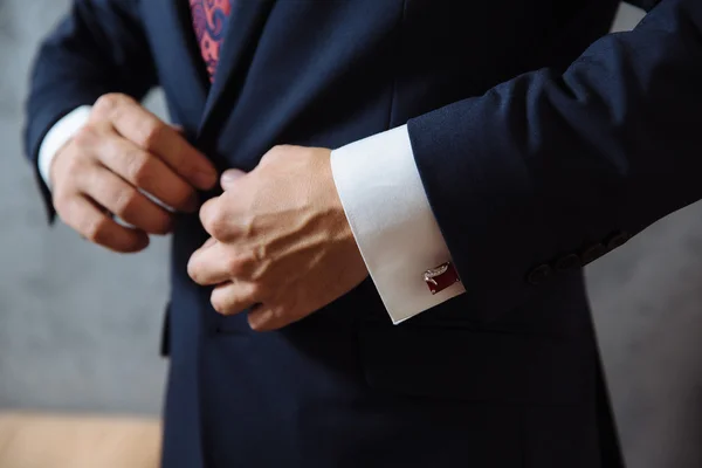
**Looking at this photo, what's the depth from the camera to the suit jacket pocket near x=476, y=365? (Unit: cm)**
The scene depth at the suit jacket pocket near x=476, y=365 is 59.1cm.

